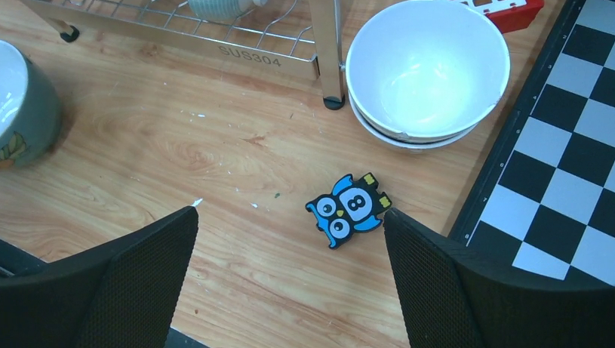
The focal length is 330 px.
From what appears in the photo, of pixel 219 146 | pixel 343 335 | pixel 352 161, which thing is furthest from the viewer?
pixel 219 146

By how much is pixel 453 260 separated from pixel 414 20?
0.234 m

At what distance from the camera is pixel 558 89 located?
293 millimetres

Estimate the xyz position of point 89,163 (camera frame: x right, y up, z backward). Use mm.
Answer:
(-256, 12, -374)

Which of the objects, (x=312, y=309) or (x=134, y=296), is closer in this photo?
(x=134, y=296)

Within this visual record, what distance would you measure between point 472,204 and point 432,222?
3.8cm

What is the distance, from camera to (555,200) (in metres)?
0.269

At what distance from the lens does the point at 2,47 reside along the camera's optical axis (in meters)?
0.349

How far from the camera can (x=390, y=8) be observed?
0.257m

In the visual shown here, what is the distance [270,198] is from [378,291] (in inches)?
5.27

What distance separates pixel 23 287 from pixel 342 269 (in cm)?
26.5

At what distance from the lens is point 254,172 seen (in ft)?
1.112

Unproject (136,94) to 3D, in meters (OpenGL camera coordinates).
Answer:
(-0.209, 0.097, -0.391)

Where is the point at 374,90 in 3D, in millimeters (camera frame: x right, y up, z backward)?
(59, 74, -287)

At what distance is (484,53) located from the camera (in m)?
0.246

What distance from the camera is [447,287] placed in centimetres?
8.4

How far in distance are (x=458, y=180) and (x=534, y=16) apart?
0.602 feet

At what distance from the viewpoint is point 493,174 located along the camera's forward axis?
282 mm

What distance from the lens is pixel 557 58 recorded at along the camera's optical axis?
30.1 centimetres

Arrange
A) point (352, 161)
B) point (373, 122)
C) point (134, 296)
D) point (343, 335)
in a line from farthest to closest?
point (352, 161) > point (343, 335) > point (373, 122) > point (134, 296)

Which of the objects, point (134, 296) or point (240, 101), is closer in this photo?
point (134, 296)

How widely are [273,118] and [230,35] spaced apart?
0.129m
